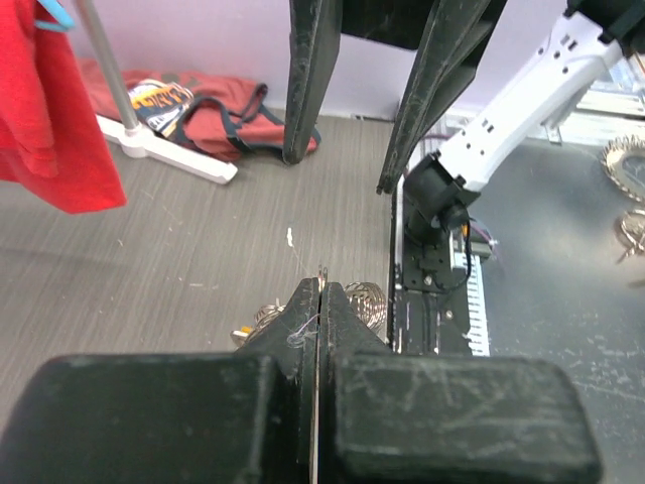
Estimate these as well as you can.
Question: Tell me how far into the scene the point at <418, 312> sits, measured from the camera.
A. 95.0 cm
B. 54.0 cm
Answer: B.

Question: Tell me how far into the scene the point at <526, 25> sits, measured from the camera.
A. 63.3 cm
B. 118.5 cm
Answer: A.

Question: Tell me how far into the scene the point at <206, 380> sits, measured from the camera.
A. 6.2 cm
B. 3.4 cm
C. 1.8 cm
D. 11.4 cm
Answer: B.

Question: Tell me how far into the scene the point at <562, 157> sits, measured from the camera.
A. 135.5 cm
B. 71.5 cm
Answer: B.

Question: Tell me how far into the scene the point at <2, 105> sits, measured from the camera.
A. 7.6 cm
B. 11.8 cm
C. 18.5 cm
D. 28.8 cm
Answer: D.

